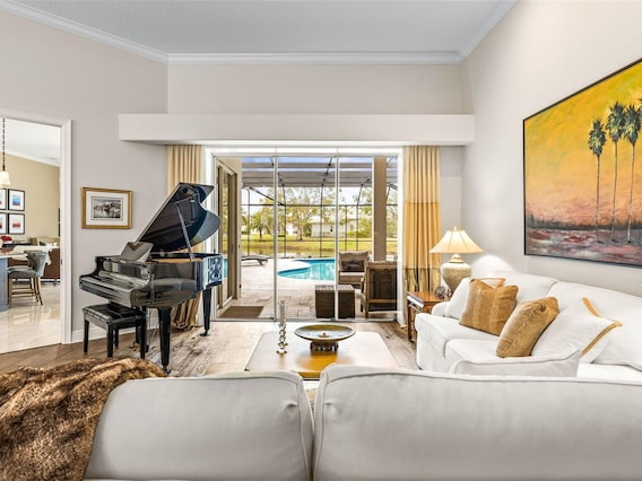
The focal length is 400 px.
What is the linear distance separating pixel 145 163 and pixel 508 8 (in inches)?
167

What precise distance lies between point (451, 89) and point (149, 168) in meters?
3.91

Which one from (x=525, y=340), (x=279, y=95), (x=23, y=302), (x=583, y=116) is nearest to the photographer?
(x=525, y=340)

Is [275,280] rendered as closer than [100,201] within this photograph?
No

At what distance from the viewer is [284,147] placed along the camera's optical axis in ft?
17.4

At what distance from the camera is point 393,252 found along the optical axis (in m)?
5.63

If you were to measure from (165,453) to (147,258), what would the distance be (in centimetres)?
336

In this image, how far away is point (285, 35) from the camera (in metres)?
4.57

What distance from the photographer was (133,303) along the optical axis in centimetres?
328

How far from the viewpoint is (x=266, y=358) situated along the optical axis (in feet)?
8.78

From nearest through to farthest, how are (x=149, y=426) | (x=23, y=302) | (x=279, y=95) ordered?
(x=149, y=426), (x=279, y=95), (x=23, y=302)

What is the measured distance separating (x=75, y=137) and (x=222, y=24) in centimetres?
203

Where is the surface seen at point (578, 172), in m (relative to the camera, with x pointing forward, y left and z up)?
(2.86, -1.78, 0.47)

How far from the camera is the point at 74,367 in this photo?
95 cm

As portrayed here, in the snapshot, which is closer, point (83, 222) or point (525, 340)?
point (525, 340)

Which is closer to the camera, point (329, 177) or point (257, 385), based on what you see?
point (257, 385)

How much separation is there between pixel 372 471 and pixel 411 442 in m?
0.10

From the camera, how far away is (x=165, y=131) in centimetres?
468

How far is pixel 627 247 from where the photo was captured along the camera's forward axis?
2.44 meters

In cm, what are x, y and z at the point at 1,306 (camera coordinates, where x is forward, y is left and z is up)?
(578, 472, -98)

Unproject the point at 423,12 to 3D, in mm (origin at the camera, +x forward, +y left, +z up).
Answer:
(4136, -1035, 2315)

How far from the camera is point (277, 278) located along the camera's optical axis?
570 cm

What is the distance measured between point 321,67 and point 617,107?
344 cm
